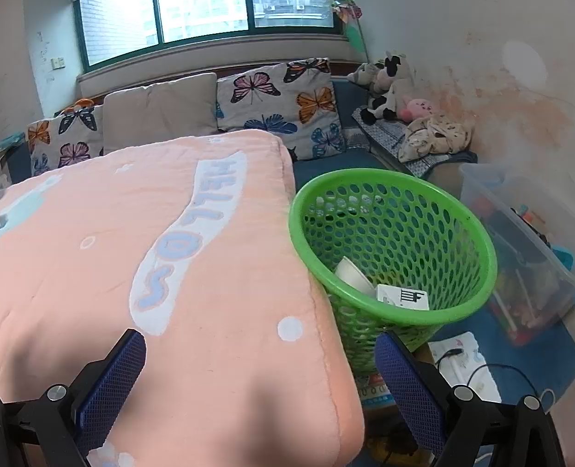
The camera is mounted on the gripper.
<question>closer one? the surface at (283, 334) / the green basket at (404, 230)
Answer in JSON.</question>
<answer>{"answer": "surface at (283, 334)"}</answer>
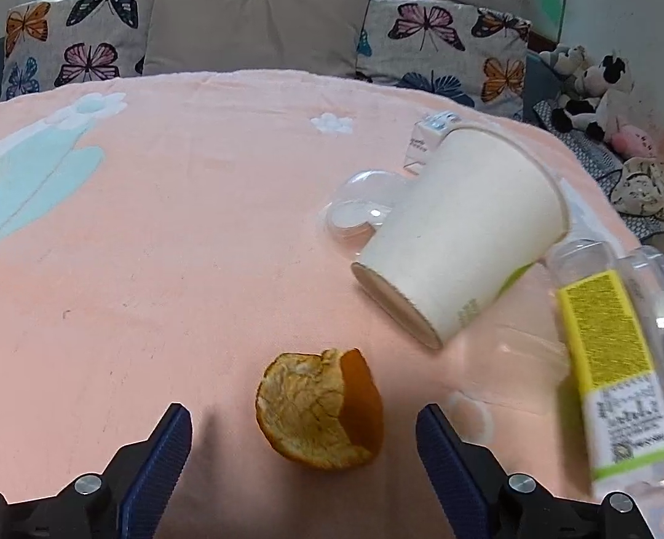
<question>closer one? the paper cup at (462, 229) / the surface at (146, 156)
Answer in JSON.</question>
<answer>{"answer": "paper cup at (462, 229)"}</answer>
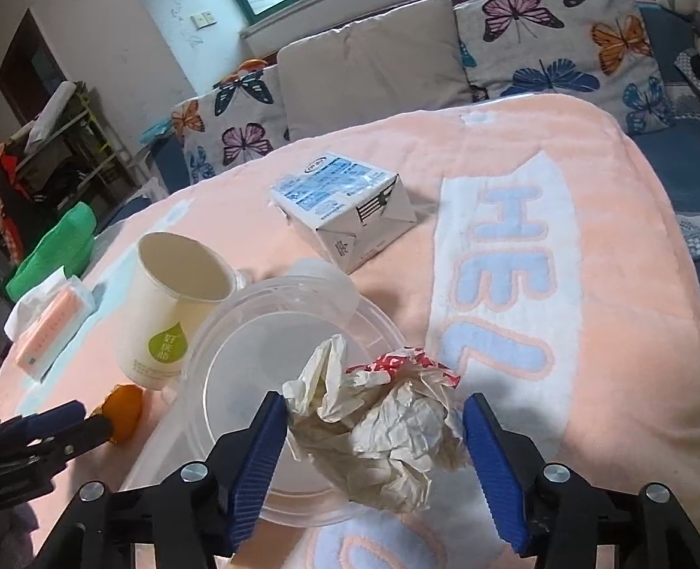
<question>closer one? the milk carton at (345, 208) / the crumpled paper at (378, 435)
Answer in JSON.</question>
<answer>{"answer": "crumpled paper"}</answer>
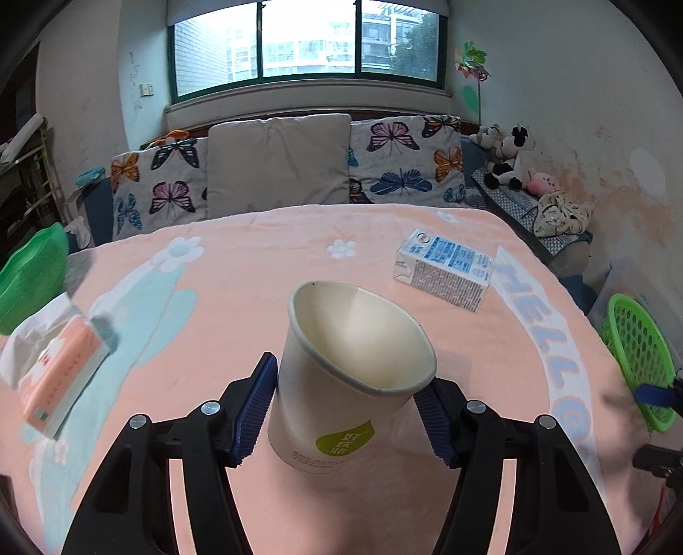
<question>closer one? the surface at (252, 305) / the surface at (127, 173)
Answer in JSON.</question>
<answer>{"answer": "surface at (252, 305)"}</answer>
